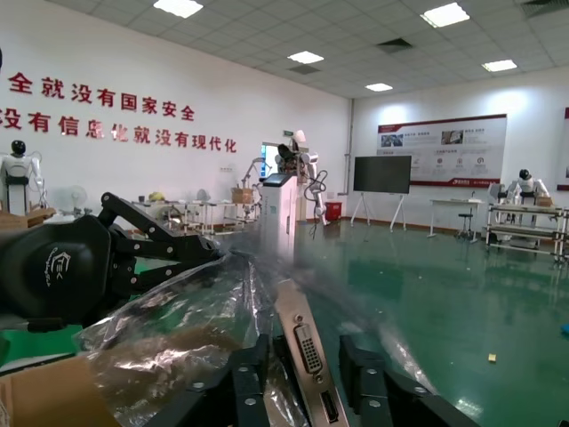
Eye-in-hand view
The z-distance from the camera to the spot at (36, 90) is 188.8in.
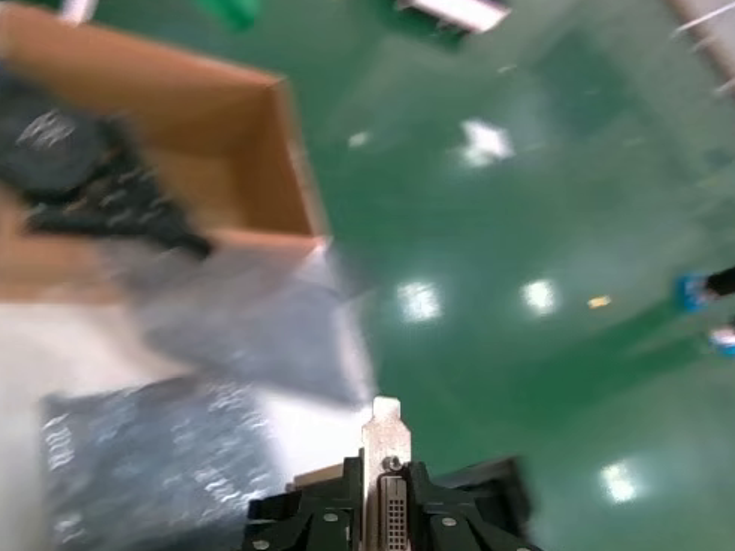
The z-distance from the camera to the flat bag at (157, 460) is 22.0in.
